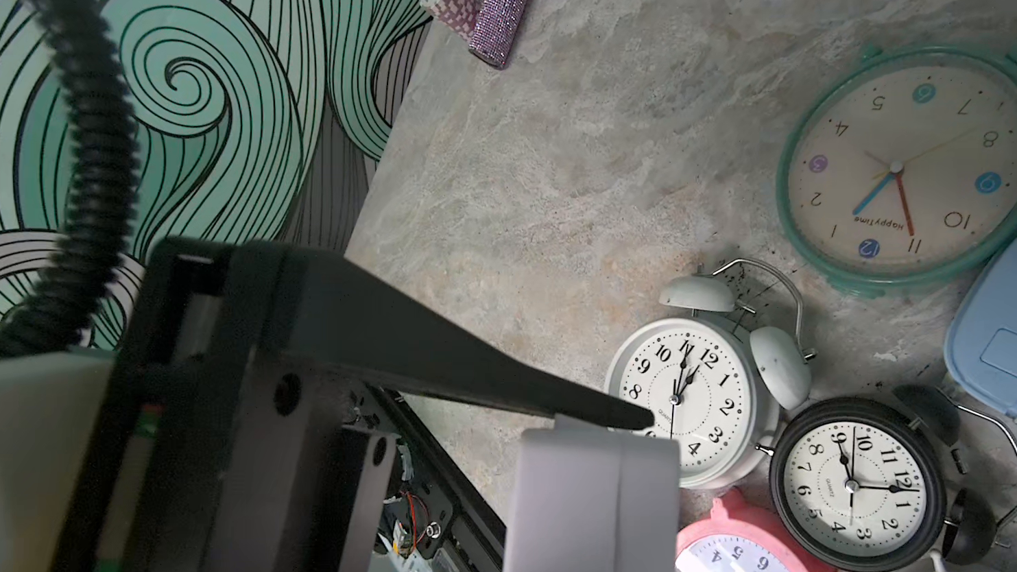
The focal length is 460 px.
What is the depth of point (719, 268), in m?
0.332
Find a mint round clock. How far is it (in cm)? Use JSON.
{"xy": [915, 160], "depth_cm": 25.2}
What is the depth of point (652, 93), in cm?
37.7
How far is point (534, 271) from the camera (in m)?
0.428
